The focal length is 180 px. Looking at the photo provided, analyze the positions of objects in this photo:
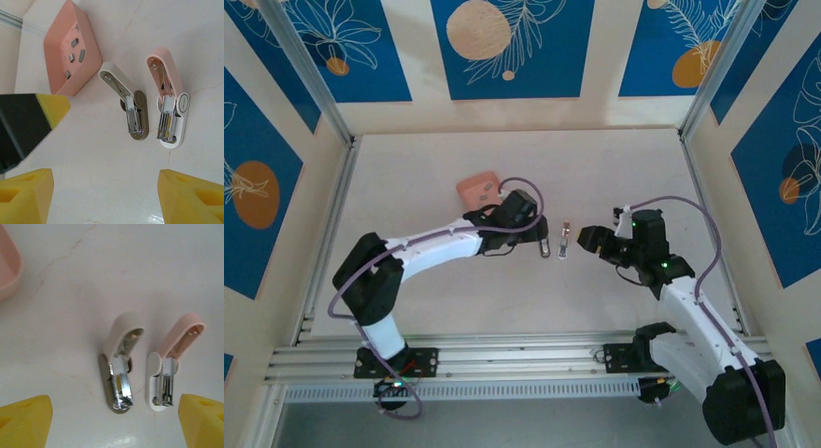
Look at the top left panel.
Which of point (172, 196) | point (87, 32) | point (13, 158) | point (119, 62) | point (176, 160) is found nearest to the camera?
point (172, 196)

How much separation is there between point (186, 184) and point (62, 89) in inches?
12.29

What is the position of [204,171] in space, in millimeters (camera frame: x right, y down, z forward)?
(96, 63, 195)

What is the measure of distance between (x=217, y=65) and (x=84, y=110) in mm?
234

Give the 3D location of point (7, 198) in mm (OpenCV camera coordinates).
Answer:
(-41, 34, 70)

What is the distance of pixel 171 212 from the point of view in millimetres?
78

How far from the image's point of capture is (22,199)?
61 millimetres

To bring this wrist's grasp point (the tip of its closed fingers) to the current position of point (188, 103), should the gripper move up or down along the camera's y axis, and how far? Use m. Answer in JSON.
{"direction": "up", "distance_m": 0.043}

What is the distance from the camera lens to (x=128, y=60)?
0.956ft

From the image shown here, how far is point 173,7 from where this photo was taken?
246 millimetres

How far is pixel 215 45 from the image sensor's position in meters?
0.202

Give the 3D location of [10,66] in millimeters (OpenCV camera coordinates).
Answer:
(-446, -199, 776)

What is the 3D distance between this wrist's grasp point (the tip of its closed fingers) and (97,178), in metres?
0.229

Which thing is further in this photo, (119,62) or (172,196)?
(119,62)

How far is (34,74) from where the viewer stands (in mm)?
584

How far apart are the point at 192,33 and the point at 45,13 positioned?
0.530 metres

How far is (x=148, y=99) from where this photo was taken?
255 mm

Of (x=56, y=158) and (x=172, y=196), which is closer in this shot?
(x=172, y=196)

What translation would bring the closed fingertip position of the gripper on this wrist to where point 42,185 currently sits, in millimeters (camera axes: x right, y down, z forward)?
(-27, -2, -16)

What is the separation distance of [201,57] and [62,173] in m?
0.335

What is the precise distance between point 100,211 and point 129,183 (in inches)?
3.16

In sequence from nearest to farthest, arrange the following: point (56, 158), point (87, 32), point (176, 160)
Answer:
point (176, 160)
point (87, 32)
point (56, 158)

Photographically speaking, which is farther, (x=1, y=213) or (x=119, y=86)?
(x=119, y=86)

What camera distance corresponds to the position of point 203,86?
0.206 m

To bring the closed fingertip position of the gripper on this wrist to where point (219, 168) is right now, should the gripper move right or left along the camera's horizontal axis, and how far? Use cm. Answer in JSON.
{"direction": "right", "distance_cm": 11.0}

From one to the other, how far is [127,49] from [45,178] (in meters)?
0.257

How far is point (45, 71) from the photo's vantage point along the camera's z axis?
518 mm
